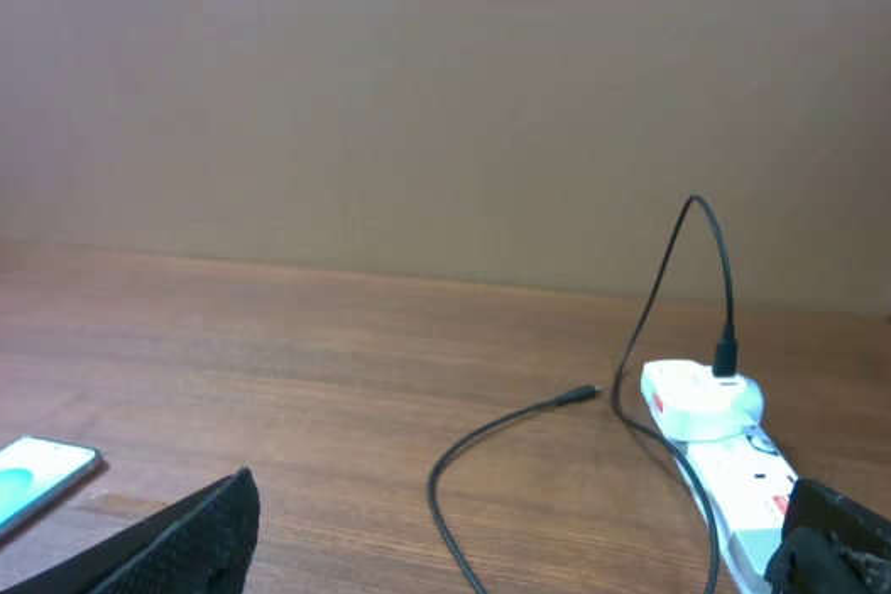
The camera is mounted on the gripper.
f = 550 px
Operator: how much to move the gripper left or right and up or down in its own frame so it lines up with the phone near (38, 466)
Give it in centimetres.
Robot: It's 31.2 cm left and 16.9 cm down in the gripper's frame.
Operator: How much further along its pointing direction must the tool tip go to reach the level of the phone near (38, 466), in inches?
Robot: Still 7.9 in.
